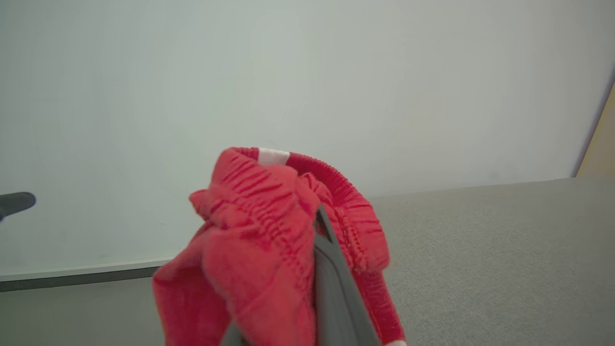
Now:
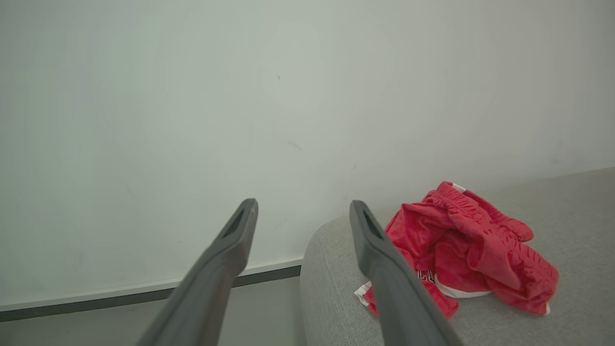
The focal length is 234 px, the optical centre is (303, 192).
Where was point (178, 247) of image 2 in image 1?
[158, 228]
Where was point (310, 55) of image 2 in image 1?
[287, 69]
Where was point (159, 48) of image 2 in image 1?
[155, 51]
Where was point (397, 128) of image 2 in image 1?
[358, 135]
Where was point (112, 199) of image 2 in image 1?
[100, 181]
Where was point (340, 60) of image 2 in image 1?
[312, 75]
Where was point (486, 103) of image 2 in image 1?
[433, 120]
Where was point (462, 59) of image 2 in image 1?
[414, 82]
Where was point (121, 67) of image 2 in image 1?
[119, 64]
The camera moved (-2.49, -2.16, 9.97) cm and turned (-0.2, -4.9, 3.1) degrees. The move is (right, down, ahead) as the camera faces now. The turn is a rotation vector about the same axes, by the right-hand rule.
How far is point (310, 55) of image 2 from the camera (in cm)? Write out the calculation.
In image 1: (287, 69)
Lens distortion: small
With the camera's turn undone = (287, 69) rotated by (0.2, 4.9, -3.1) degrees = (300, 69)
Shift in y = 69 - 55 = 14 px
Pixels from centre = 69 - 192 = -123 px
Depth = (focal length × move down - pixels from centre × move ahead) / shift = (234 × (-2.16) - (-123) × 9.97) / 14 = (-505.44 - (-1226.31)) / 14 = 720.87 / 14 = 51.5 cm
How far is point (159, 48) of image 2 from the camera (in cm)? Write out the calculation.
In image 1: (155, 51)
Lens distortion: small
With the camera's turn undone = (155, 51) rotated by (0.2, 4.9, -3.1) degrees = (174, 64)
Shift in y = 64 - 48 = 16 px
Pixels from centre = 64 - 192 = -128 px
Depth = (focal length × move down - pixels from centre × move ahead) / shift = (234 × (-2.16) - (-128) × 9.97) / 16 = (-505.44 - (-1276.16)) / 16 = 770.72 / 16 = 48.2 cm
